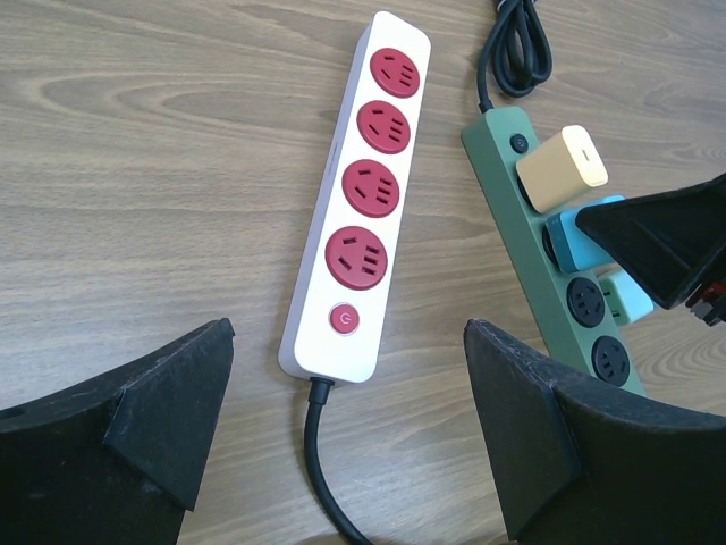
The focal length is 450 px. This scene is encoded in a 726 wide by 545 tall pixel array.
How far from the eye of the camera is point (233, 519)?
0.212 metres

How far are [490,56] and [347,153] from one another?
209mm

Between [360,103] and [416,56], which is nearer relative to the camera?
[360,103]

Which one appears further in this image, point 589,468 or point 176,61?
point 176,61

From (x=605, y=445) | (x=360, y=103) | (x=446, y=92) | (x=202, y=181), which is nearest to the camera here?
(x=605, y=445)

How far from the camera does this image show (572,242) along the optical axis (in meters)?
0.289

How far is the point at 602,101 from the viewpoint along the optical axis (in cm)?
44.1

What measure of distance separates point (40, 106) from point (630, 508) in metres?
0.283

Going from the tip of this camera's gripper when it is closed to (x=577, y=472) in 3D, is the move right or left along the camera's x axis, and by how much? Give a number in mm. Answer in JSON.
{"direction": "right", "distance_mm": 41}

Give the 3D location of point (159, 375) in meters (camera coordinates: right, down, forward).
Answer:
(-0.046, 0.022, 0.099)

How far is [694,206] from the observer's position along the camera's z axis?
0.224m

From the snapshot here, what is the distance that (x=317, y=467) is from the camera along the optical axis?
22.7 cm

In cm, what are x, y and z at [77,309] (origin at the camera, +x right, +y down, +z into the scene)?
(-13.6, 1.4, 20.7)

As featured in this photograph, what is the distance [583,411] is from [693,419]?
1.5 centimetres

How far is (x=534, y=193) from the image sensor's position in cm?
30.5

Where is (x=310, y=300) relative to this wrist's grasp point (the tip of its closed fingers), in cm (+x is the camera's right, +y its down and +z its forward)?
(-2.3, -0.5, 7.7)

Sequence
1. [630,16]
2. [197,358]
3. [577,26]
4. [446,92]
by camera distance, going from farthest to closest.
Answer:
[630,16], [577,26], [446,92], [197,358]

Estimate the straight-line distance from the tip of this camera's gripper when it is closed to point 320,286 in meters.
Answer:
0.084

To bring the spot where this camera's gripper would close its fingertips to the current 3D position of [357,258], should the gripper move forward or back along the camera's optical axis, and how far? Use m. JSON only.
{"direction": "forward", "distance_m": 0.092}

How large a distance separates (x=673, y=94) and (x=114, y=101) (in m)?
0.574

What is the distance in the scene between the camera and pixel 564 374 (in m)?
0.094

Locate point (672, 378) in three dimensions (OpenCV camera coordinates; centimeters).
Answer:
(26.4, 8.6, 37.9)

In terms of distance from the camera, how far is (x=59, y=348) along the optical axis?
20.0 cm

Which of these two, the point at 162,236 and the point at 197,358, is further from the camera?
the point at 162,236

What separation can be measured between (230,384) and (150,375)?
0.138 meters

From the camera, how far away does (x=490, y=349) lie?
0.401 feet

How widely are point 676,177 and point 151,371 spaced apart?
54.1 centimetres
